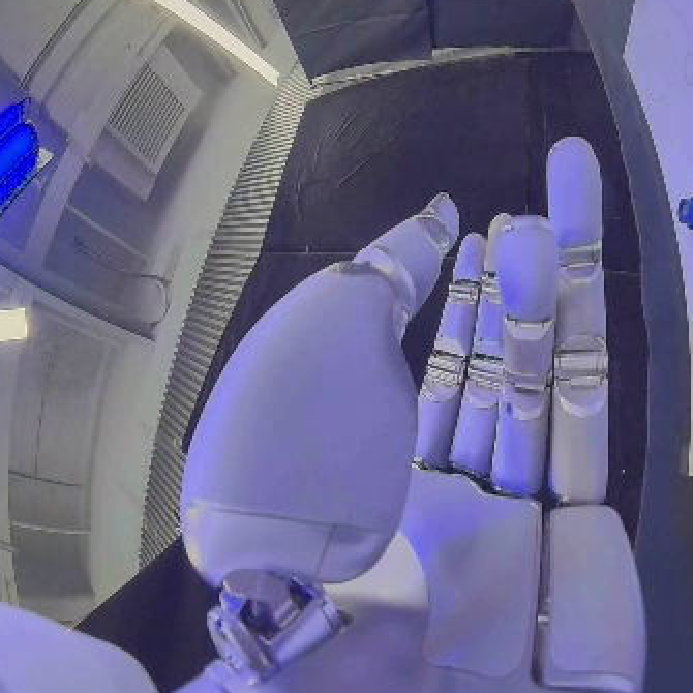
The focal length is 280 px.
viewer distance to the point at <551, 46>	0.65 m
nearer of the point at <520, 131> and the point at <162, 423>	The point at <520, 131>
distance between the point at <183, 404> and the point at <152, 181>	1.29 m
depth offset the point at <152, 181> relative to the point at <631, 445>	1.16 m
the point at <216, 100> depth estimate	1.82 m
